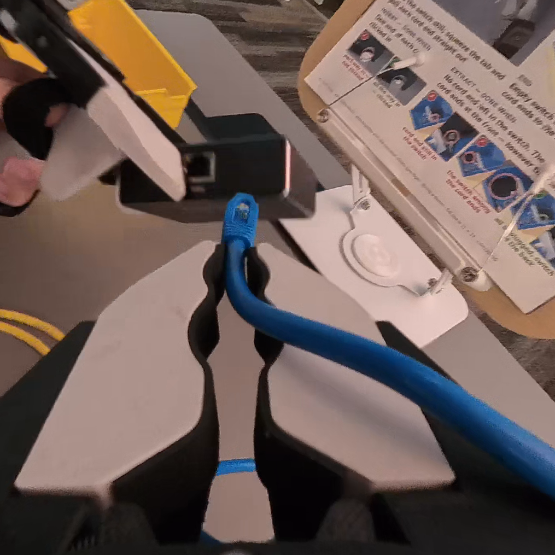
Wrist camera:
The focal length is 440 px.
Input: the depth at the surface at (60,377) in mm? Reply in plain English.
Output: It's roughly 79 millimetres from the lens.
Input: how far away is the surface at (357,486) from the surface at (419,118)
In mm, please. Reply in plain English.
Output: Around 366 millimetres.
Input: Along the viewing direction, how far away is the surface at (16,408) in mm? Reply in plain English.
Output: It's about 73 millimetres away.
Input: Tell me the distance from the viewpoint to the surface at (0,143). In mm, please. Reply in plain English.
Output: 238 millimetres or so.
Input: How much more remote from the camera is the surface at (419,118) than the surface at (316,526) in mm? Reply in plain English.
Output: The surface at (419,118) sits 61 millimetres further back.
